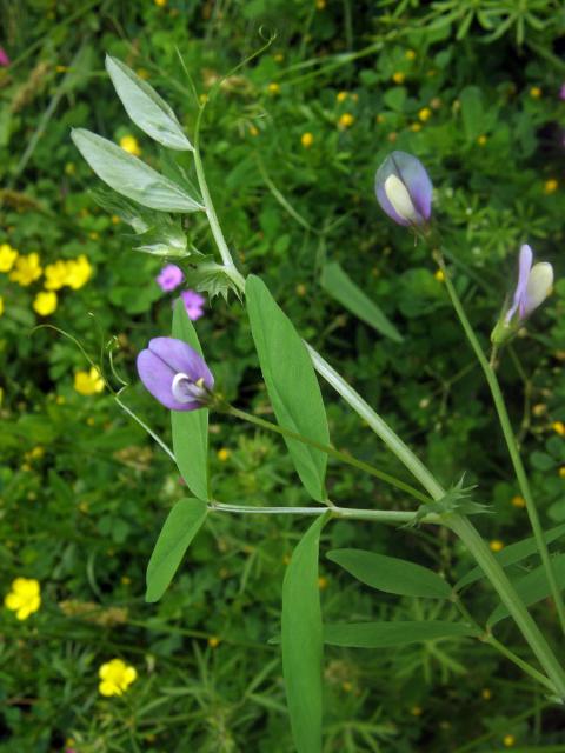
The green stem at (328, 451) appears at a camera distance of 24.1 centimetres.
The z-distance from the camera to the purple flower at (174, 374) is 23.9 centimetres.
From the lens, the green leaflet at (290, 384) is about 25.5 centimetres away.
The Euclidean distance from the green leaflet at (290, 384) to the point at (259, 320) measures 1.2 centimetres.
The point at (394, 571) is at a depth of 27.2 centimetres.
